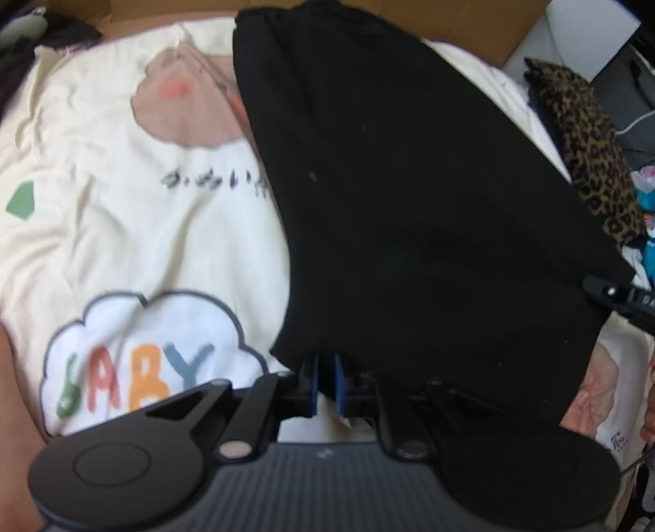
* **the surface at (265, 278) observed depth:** 21.6 cm
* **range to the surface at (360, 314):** 20.3 cm
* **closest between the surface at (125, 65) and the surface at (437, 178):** the surface at (437, 178)
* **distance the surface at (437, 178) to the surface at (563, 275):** 17.1 cm
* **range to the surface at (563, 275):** 24.6 cm
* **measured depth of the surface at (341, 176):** 23.9 cm
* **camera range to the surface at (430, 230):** 23.7 cm
